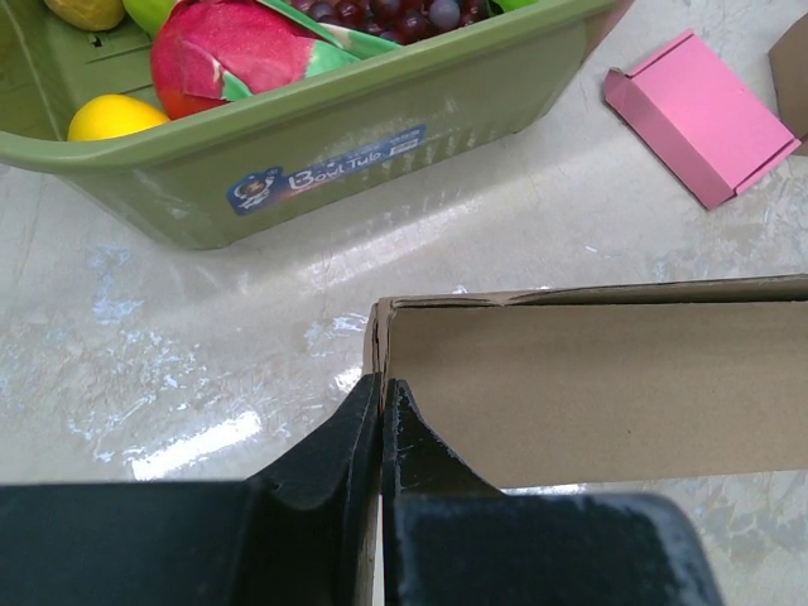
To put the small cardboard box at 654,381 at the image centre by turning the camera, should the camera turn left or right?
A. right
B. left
A.
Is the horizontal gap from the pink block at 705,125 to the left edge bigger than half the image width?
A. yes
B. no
A.
